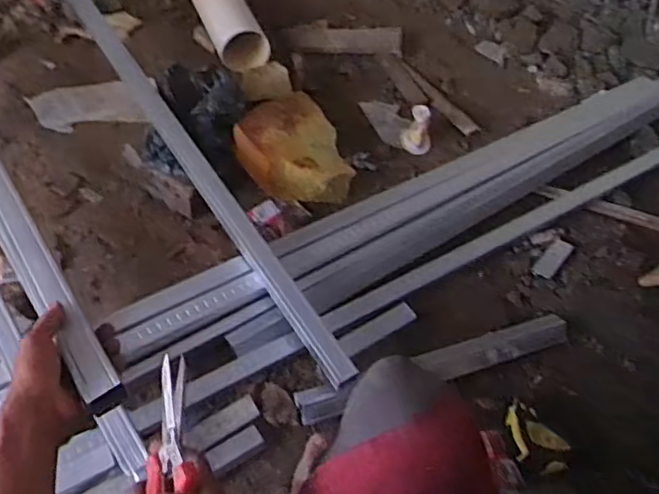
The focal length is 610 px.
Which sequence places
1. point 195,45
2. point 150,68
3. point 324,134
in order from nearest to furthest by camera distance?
point 324,134, point 150,68, point 195,45

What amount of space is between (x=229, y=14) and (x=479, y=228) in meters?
0.757

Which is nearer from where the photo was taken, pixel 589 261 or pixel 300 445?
pixel 300 445

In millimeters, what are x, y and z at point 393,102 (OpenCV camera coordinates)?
(150, -339, 1432)

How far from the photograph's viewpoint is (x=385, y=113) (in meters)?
1.377

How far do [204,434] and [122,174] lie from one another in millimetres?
602

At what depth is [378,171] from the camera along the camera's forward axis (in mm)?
1299

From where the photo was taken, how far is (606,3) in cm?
171.7

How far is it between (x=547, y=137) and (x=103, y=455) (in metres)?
1.165

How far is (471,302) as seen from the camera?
1.125 meters

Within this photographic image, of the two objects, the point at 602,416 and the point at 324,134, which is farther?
the point at 324,134

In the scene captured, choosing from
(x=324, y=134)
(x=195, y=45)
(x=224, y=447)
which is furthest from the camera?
(x=195, y=45)

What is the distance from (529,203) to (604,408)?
478 mm

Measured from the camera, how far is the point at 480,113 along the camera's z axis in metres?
1.526

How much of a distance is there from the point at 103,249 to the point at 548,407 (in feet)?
2.712

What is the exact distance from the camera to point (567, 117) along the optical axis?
147.0 centimetres

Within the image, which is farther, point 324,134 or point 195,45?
point 195,45

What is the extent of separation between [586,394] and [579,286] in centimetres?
22.7

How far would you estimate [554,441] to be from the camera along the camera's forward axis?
87.2 centimetres

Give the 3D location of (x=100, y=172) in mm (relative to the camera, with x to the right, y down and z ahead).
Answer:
(-464, -151, 1243)

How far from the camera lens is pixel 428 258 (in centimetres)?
130.5

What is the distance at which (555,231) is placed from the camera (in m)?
1.158

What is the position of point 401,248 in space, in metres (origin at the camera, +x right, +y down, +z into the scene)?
(0.151, 0.002, 1.283)
